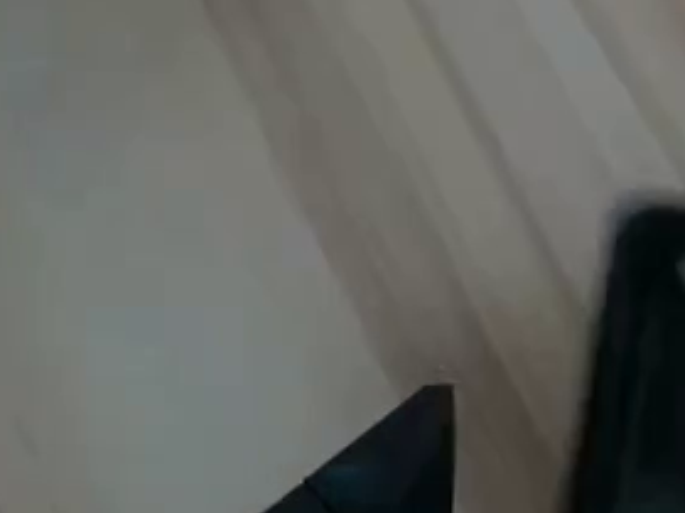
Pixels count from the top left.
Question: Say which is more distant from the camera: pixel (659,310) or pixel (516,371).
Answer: Pixel (516,371), by depth.

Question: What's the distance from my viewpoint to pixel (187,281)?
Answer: I'd say 0.221 metres.

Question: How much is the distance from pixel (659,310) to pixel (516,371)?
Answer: approx 0.044 metres

